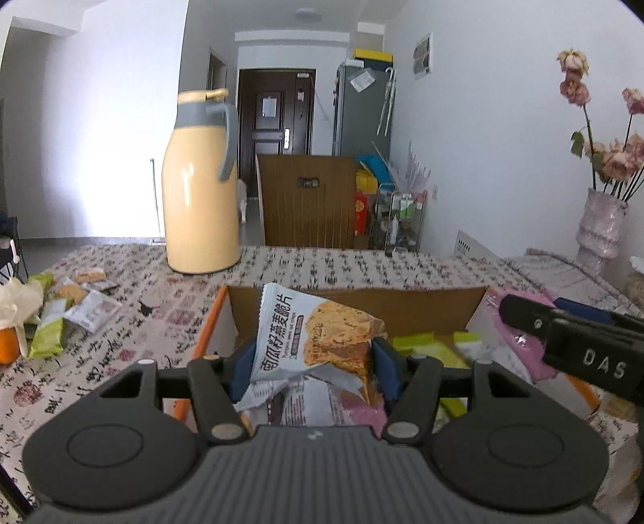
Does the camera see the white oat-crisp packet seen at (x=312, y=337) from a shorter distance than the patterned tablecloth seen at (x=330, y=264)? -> yes
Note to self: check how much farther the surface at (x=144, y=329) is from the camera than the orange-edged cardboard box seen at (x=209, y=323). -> Approximately 8.6 cm.
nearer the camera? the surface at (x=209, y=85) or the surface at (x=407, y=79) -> The surface at (x=407, y=79) is the nearer one.
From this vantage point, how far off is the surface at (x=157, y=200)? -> The depth is 246.7 cm.
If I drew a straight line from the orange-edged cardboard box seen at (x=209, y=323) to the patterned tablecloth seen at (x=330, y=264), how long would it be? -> Just about 34.2 cm.
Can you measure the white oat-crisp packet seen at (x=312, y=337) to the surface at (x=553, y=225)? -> Roughly 106.1 cm in a straight line.
